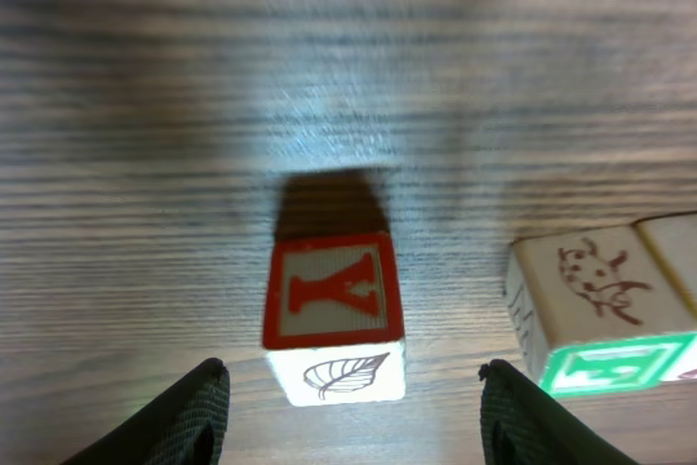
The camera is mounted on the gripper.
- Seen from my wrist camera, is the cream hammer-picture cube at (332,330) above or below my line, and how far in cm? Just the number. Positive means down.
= -1.7
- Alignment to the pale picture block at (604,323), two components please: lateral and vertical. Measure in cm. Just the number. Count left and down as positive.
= (-5.5, -1.6)
